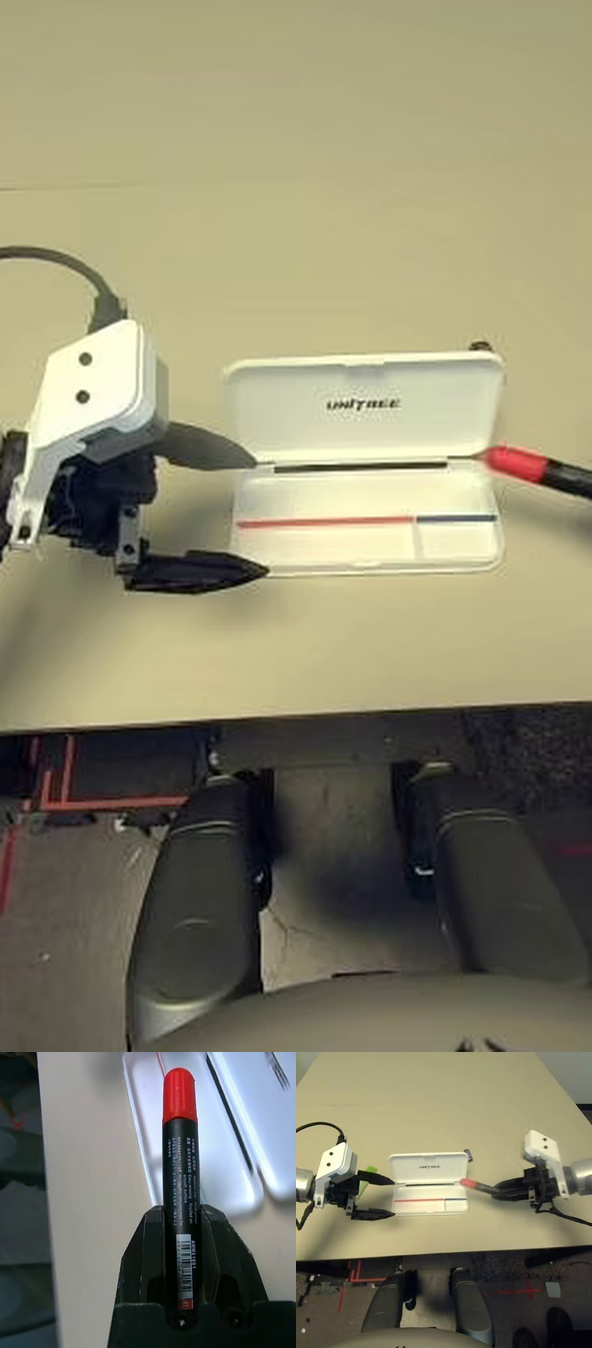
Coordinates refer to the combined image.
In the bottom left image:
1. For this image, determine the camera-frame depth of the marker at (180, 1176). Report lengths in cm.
Approximately 11.5 centimeters.
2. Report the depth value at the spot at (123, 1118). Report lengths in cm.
Maybe 24.0 centimeters.
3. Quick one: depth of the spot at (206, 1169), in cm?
20.4 centimeters from the camera.
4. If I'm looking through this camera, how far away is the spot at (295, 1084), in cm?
The camera is 15.0 centimeters from the spot at (295, 1084).
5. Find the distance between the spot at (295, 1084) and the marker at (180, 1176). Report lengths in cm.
10.8 centimeters
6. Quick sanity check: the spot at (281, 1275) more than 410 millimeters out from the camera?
No.
